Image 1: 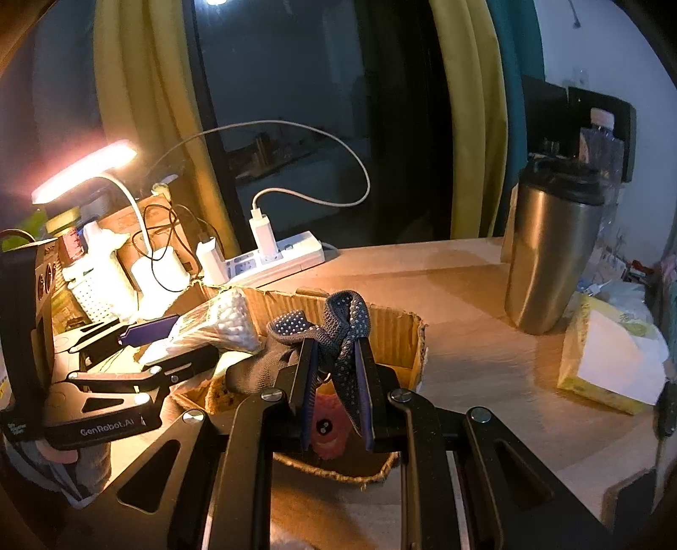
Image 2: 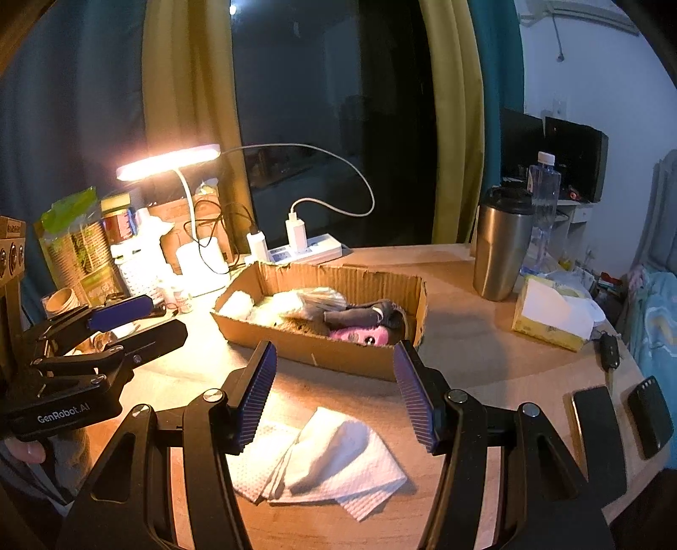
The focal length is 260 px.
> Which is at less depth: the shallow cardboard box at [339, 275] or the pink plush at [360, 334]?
the pink plush
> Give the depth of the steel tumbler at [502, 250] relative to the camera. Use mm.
314 millimetres
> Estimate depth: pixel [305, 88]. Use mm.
712 millimetres
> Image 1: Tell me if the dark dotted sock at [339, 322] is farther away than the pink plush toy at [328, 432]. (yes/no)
no
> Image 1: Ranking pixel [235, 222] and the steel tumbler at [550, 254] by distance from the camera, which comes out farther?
pixel [235, 222]
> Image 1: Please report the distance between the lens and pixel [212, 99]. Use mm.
512 millimetres
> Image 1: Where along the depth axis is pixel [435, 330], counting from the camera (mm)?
256 millimetres
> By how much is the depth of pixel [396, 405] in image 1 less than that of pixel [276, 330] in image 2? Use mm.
199 millimetres
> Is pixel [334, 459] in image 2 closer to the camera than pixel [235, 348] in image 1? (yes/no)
no
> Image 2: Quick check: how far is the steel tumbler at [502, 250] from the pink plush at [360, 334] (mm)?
234 millimetres
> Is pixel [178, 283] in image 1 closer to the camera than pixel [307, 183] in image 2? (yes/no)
yes
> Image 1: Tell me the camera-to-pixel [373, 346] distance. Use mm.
225 millimetres
